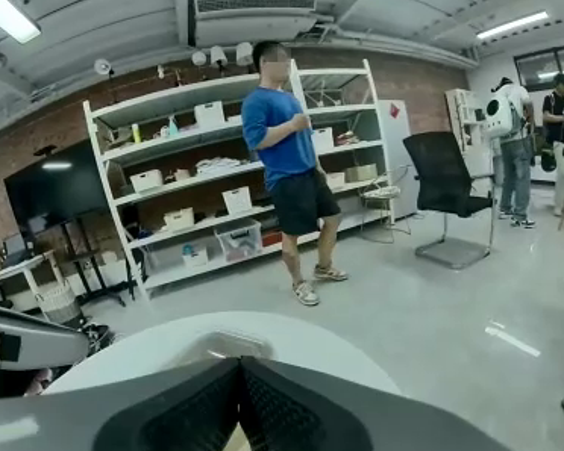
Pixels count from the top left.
**Question:** What's the camera depth reading for the black chair in meters? Don't guess: give "missing" if it isn't shown.
**Answer:** 1.53 m.

